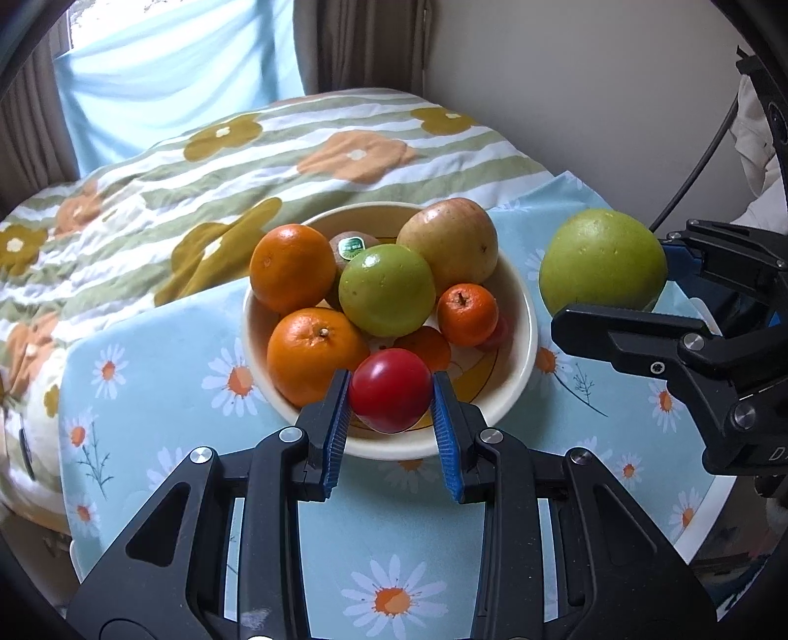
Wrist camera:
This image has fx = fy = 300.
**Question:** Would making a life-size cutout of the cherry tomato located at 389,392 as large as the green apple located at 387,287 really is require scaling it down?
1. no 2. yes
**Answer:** 1

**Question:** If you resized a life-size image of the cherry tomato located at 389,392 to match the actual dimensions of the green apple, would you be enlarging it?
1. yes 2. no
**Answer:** 1

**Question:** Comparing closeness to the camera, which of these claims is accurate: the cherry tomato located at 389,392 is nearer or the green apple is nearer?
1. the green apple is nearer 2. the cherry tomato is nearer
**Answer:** 2

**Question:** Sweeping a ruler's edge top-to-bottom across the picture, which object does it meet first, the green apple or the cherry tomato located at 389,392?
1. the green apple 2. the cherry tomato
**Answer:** 1

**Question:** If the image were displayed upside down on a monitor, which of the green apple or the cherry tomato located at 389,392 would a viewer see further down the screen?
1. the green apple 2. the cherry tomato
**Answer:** 1

